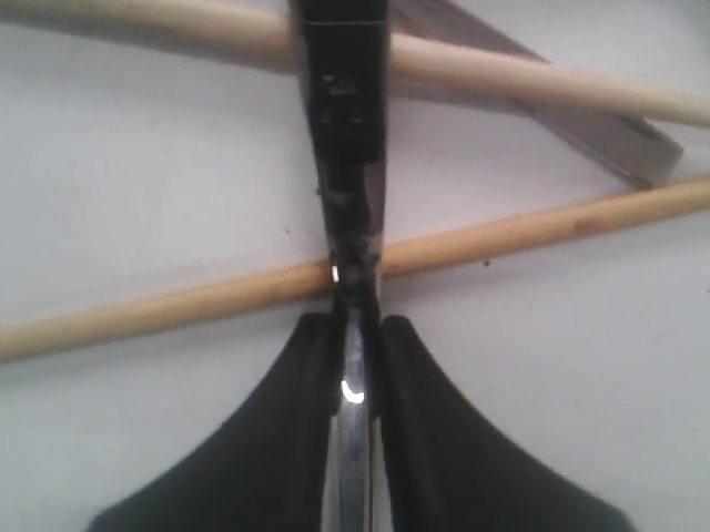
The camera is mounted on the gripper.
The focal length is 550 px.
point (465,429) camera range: 0.09 m.
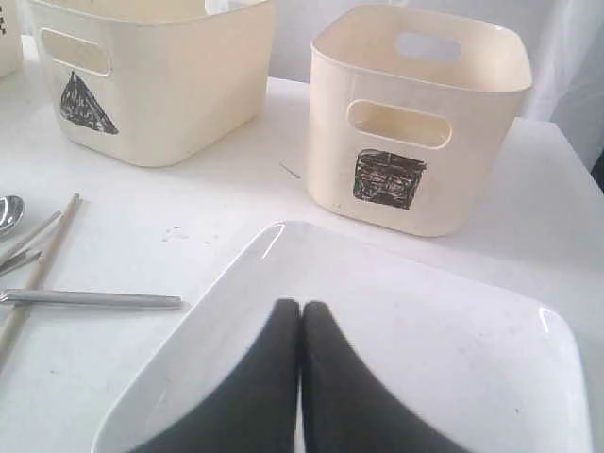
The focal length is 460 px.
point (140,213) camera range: 0.42 m.
